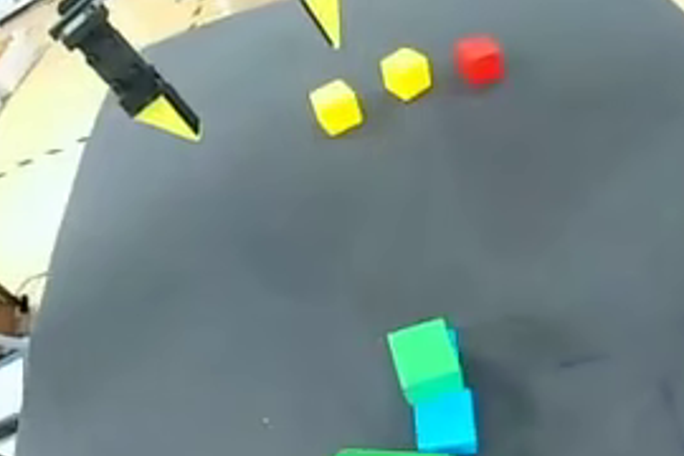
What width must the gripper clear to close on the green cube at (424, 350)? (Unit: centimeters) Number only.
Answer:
3.2
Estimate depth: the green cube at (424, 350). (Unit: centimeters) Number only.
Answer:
26.1
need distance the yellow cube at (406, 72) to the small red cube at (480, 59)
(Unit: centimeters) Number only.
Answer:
6.4
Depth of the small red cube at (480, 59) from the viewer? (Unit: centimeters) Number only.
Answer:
42.5
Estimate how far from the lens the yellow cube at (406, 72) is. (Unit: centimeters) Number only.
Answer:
42.7
